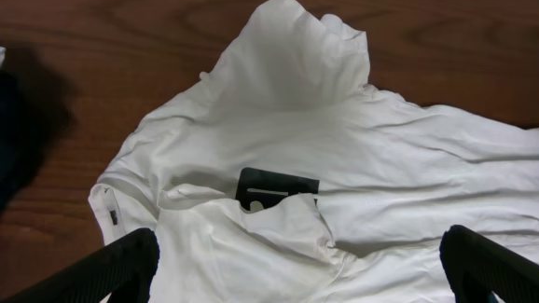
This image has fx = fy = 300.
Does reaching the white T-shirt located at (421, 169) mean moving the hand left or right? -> right
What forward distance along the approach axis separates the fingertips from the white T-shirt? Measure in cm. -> 23.7
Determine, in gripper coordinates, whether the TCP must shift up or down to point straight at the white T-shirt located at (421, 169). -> down
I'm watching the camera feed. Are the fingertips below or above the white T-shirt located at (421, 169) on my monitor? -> below
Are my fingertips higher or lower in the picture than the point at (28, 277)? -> higher
